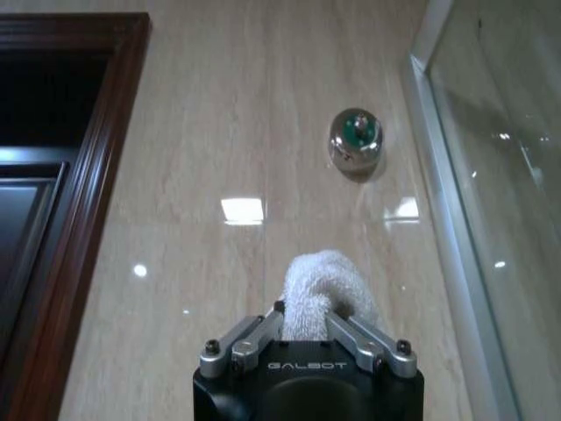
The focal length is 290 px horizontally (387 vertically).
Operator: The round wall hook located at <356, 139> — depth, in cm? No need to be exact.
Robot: 46
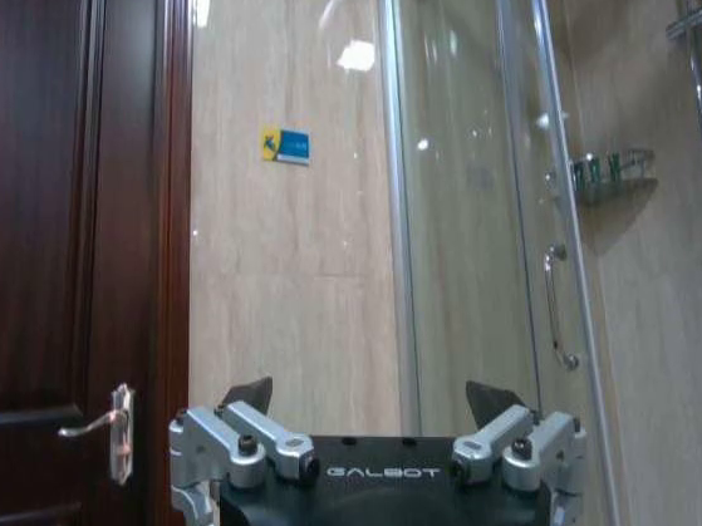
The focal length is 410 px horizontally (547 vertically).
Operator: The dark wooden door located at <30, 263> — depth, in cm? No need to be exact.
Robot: 82
